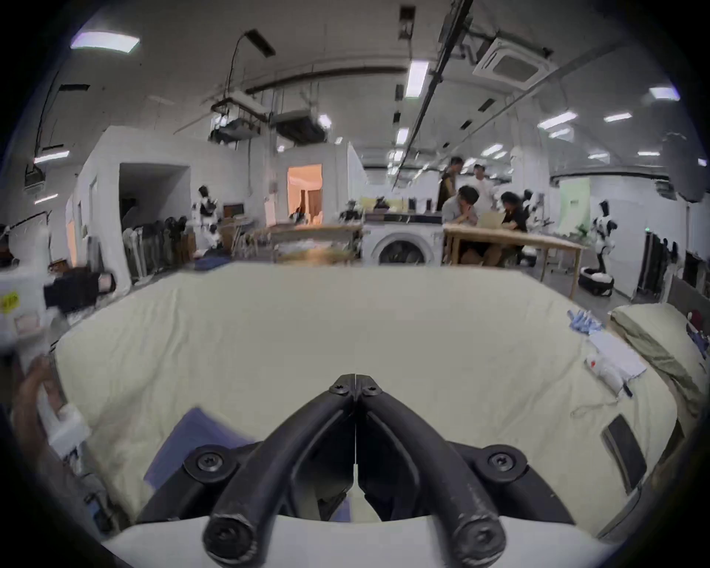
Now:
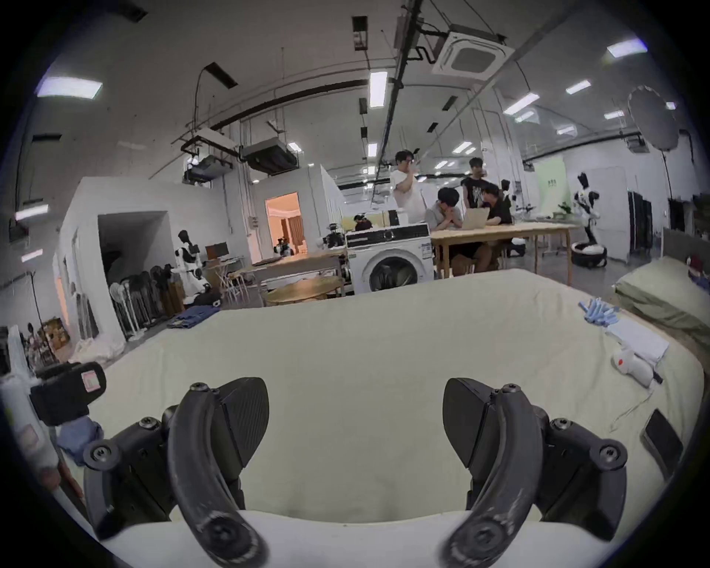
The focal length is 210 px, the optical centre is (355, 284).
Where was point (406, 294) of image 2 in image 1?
[411, 273]
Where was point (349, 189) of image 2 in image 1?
[373, 170]
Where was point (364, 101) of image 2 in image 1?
[401, 88]
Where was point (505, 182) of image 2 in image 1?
[528, 192]
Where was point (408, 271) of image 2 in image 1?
[417, 255]
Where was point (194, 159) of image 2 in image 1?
[223, 119]
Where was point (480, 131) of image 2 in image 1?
[512, 138]
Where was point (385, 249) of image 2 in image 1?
[399, 231]
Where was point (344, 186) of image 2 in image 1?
[368, 166]
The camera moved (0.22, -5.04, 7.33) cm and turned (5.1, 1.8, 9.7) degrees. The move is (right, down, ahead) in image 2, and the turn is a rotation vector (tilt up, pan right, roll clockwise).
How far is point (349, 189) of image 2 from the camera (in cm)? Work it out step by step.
Match in image 1: (373, 170)
Lens distortion: too large to triangulate
Estimated depth ≈ 765.7 cm
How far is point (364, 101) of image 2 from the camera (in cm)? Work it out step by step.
Match in image 1: (401, 88)
Lens distortion: too large to triangulate
Estimated depth ≈ 507.0 cm
